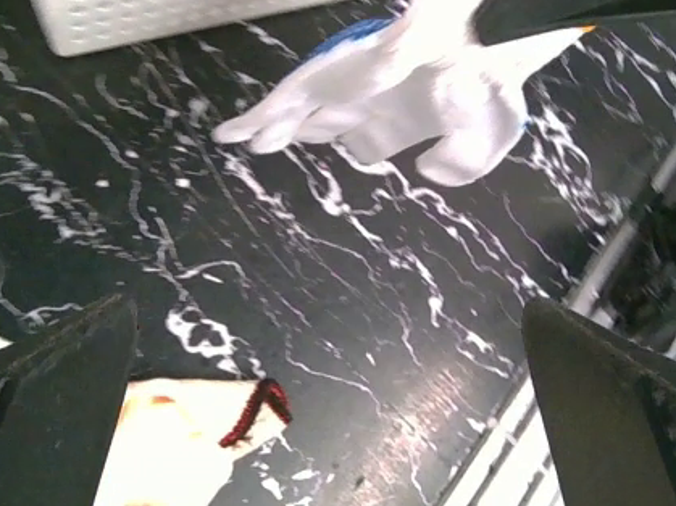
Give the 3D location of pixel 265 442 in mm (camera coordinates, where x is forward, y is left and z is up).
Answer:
(380, 43, -113)

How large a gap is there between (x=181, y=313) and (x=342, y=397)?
0.114 m

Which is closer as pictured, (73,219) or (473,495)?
(73,219)

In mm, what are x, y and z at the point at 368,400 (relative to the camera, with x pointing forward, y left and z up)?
(408, -20, -94)

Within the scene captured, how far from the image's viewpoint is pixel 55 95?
39.0cm

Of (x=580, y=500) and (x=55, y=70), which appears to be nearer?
(x=580, y=500)

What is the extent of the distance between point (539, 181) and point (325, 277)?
202 millimetres

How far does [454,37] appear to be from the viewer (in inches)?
8.76

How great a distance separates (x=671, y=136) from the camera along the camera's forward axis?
1.864 ft

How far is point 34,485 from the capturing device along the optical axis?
10.2 centimetres

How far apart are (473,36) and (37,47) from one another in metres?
0.298

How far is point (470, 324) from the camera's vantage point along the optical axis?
1.469ft

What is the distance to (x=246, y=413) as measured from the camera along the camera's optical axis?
1.150 feet

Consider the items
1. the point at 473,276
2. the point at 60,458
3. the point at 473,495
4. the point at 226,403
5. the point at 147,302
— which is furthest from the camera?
the point at 473,276

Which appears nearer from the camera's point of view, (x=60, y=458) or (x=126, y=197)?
(x=60, y=458)

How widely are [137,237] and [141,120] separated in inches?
3.12

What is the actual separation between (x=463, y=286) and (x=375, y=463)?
138mm

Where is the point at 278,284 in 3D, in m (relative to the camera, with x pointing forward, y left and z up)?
(0.408, 0.038, -0.020)

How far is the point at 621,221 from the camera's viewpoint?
521 millimetres

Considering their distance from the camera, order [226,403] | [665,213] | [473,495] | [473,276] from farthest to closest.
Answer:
[665,213]
[473,276]
[473,495]
[226,403]

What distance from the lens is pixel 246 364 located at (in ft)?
1.272

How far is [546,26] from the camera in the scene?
219 mm

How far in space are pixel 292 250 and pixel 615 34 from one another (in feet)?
1.263
